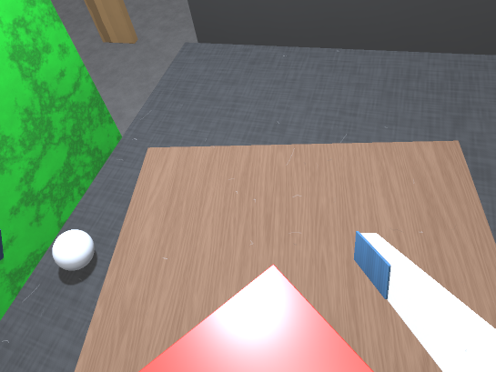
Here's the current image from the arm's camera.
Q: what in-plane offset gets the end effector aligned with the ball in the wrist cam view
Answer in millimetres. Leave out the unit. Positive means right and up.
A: (-121, -111)
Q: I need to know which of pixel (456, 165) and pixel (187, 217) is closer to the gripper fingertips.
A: pixel (187, 217)
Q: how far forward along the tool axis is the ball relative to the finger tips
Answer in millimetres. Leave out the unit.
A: 231
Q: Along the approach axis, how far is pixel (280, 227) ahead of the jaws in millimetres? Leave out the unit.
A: 247
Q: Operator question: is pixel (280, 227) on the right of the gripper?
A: yes
